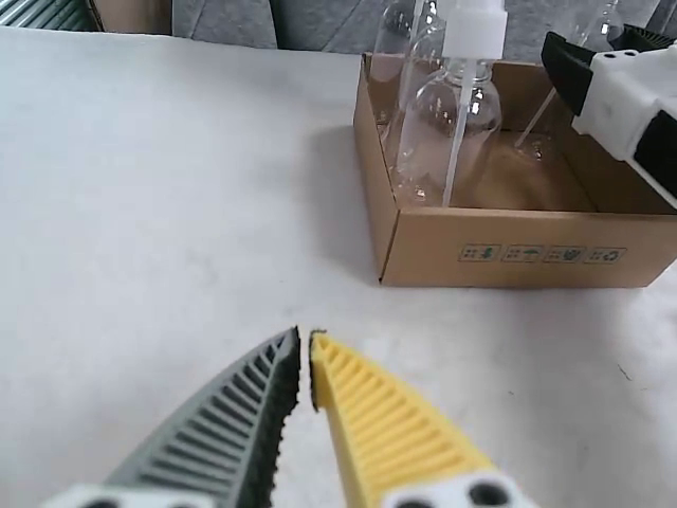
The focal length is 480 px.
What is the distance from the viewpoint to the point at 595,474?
0.20 meters

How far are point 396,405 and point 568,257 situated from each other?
177 mm

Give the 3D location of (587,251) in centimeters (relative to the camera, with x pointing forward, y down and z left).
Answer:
(23.9, -0.2, -12.4)

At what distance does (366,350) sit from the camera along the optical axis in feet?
0.75

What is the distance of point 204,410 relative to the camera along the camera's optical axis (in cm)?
9.6

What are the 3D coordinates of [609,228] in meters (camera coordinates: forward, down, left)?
(0.226, -0.013, -0.128)

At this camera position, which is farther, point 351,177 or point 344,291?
point 351,177

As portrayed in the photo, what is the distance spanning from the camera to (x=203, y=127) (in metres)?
0.35

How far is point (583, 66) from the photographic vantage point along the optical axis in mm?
245

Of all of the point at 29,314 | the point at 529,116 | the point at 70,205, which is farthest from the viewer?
the point at 529,116

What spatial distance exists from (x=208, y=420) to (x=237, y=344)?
5.33 inches

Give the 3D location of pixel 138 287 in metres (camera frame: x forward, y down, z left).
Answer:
(0.246, 0.016, 0.103)

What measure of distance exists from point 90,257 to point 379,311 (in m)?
0.16

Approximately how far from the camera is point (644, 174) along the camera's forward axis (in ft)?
0.71

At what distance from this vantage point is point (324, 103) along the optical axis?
1.253 feet

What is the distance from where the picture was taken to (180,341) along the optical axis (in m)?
0.23

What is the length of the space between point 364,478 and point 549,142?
0.33 m

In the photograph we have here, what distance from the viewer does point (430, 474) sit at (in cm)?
8.4

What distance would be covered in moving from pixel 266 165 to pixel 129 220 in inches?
3.70

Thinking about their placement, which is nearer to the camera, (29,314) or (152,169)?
(29,314)

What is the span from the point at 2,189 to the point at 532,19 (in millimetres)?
408

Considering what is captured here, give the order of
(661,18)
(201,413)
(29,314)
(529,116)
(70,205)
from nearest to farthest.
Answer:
(201,413) → (29,314) → (70,205) → (529,116) → (661,18)

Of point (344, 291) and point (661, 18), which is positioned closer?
point (344, 291)
